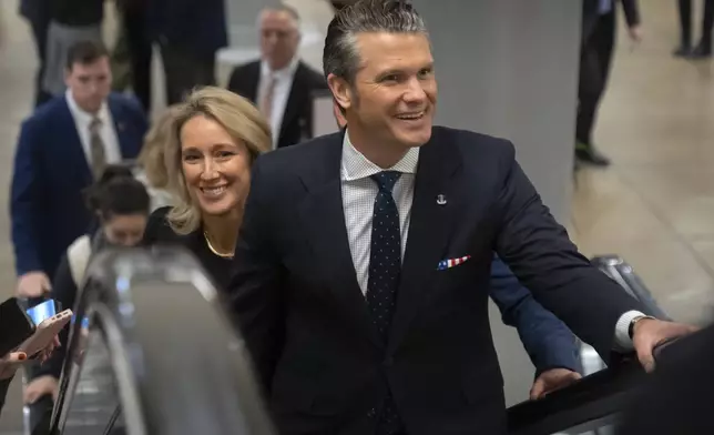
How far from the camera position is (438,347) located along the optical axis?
455 centimetres

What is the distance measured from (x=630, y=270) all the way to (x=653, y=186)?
10.8 m

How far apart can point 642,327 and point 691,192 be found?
12.2m

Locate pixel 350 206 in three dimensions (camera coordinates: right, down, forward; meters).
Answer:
(-0.01, -0.02, 4.57)

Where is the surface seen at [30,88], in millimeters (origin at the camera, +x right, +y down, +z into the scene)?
(-2821, -1116, 20219)

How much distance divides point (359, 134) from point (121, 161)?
605 centimetres

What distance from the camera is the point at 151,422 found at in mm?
2160

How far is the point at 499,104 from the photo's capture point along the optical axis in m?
7.62

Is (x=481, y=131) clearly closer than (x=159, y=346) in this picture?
No

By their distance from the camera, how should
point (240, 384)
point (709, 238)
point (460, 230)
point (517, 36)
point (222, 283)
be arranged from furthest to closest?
point (709, 238), point (517, 36), point (222, 283), point (460, 230), point (240, 384)

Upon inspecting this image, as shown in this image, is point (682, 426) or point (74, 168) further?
point (74, 168)

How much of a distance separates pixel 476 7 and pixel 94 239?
60.0 inches

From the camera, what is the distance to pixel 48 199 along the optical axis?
1033cm

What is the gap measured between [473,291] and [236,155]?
163 cm

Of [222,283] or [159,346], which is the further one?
[222,283]

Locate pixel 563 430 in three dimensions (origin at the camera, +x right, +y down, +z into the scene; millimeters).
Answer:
(344, 354, 3896)

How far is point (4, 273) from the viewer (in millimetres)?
13234

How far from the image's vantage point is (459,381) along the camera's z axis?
181 inches

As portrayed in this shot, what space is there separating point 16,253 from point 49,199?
63 centimetres

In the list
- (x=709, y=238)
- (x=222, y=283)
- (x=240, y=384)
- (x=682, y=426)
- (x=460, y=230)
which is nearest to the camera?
(x=682, y=426)

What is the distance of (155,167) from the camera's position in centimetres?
727

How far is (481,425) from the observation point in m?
4.60

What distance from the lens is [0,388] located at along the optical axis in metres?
4.93
